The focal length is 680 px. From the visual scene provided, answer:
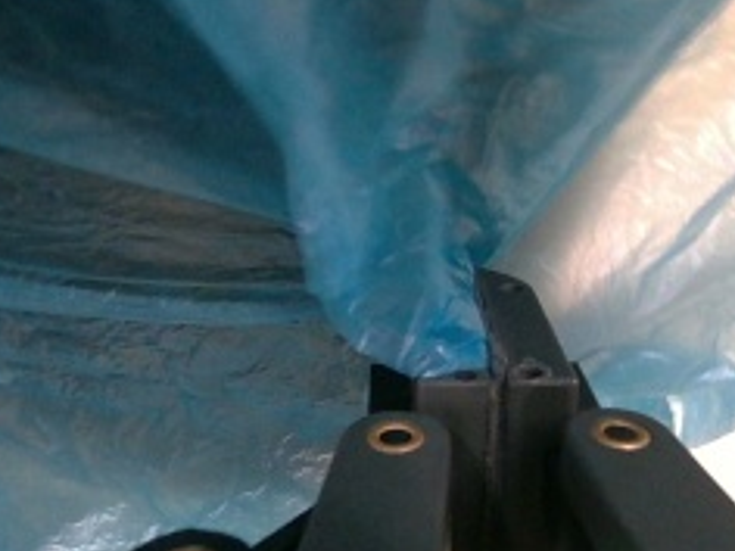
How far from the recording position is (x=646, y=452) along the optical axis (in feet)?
0.220

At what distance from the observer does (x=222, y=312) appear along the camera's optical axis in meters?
0.157

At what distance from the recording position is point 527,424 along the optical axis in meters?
0.078

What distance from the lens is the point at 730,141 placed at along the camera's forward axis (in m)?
0.147

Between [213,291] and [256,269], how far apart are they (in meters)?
0.011

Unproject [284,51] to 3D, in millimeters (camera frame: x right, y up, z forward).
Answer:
(-15, 41, 125)

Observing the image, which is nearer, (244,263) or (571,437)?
(571,437)

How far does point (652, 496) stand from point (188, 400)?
0.411 feet

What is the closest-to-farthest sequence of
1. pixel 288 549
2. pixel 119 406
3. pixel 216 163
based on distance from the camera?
pixel 288 549 < pixel 216 163 < pixel 119 406

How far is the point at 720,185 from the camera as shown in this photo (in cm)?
14.8

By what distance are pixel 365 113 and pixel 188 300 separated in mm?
61

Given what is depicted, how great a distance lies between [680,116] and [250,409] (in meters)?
0.119

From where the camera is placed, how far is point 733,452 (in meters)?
0.197

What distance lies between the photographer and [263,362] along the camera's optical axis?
16.3 centimetres

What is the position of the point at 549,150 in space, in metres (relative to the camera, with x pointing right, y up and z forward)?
(0.035, 0.024, 0.129)

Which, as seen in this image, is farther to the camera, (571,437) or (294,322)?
(294,322)

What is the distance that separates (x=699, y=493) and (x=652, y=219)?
9.6 cm

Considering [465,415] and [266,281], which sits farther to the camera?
[266,281]

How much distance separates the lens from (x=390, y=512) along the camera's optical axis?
0.197 feet

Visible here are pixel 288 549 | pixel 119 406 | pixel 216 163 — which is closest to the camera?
pixel 288 549

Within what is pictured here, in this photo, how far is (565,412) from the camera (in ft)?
0.254

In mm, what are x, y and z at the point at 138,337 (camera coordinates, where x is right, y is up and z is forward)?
(-52, -14, 157)
